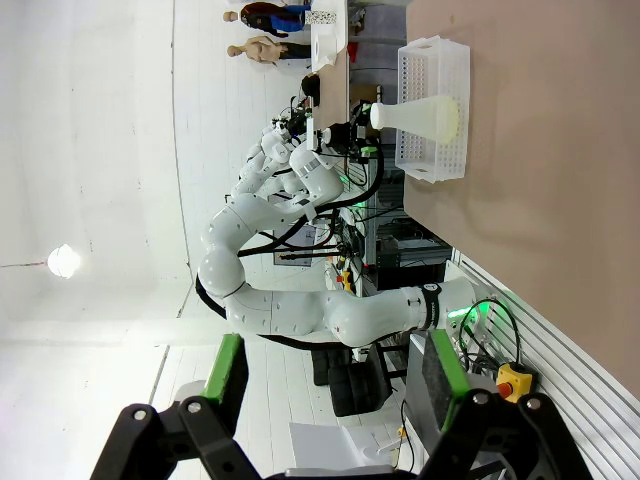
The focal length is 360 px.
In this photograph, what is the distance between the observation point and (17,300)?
3.657 metres

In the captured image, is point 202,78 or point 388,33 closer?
point 388,33

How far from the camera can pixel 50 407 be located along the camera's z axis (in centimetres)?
216.5

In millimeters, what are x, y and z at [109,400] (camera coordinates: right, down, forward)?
(-1732, 1260, 2413)

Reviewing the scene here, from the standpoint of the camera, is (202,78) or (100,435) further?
(202,78)

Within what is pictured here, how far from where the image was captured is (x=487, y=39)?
1.726 ft

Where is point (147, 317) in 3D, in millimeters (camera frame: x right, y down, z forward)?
(-1938, 795, 3662)

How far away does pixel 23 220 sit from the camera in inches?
145.62

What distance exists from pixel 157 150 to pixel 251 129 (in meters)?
1.192

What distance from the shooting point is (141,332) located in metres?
3.375

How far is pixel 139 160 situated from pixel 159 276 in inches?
59.74

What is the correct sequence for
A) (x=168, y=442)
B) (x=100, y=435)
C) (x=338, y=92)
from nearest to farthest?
(x=168, y=442) < (x=338, y=92) < (x=100, y=435)

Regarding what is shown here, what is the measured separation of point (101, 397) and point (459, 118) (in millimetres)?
3127

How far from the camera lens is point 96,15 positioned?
325.5 centimetres

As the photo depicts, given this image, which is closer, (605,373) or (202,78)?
(605,373)

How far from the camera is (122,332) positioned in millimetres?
3341

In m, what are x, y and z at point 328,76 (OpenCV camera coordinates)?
(0.038, -0.982, 1.946)

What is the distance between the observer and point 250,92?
408.1 centimetres

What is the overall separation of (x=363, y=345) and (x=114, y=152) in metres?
4.288

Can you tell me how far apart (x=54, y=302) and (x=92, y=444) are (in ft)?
8.440

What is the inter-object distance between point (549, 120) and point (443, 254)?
1.892 metres

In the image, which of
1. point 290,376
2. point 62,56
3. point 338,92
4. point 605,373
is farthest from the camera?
point 62,56

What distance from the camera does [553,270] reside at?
1.471 ft
